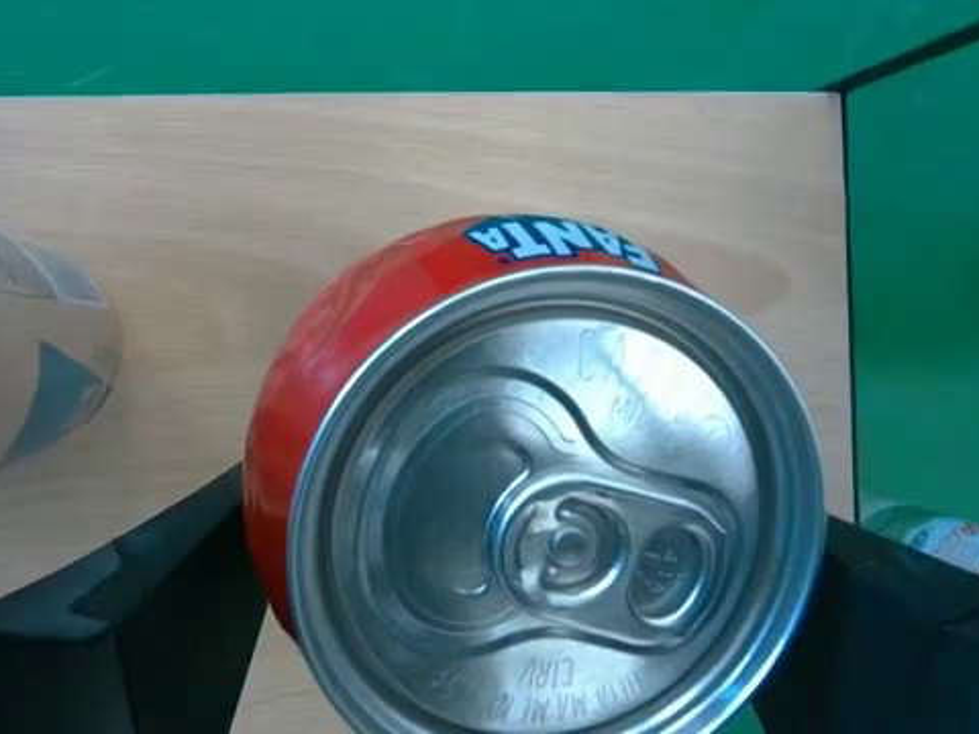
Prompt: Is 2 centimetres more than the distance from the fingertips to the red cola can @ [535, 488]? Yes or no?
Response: no

